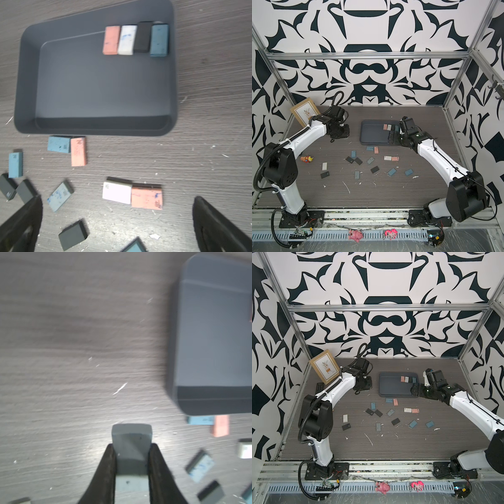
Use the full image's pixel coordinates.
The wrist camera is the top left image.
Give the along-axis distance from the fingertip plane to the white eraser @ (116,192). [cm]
10.0

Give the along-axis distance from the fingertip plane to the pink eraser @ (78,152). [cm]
14.5

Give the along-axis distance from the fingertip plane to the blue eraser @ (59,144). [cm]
16.1

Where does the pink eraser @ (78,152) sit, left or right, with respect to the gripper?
left

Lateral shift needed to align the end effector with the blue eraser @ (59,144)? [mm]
left: 113

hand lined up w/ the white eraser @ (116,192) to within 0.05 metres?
nope

